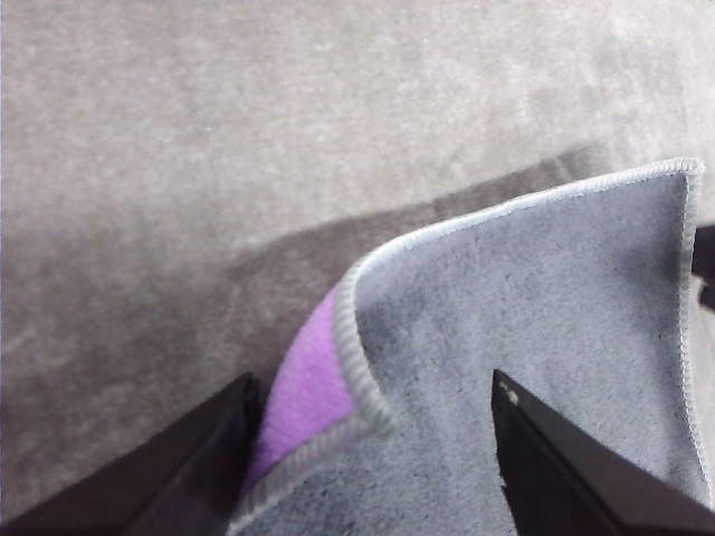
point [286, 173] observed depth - 0.137m.
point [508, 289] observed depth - 0.188m.
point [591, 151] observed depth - 0.233m.
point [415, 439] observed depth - 0.155m.
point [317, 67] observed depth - 0.147m.
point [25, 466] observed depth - 0.098m.
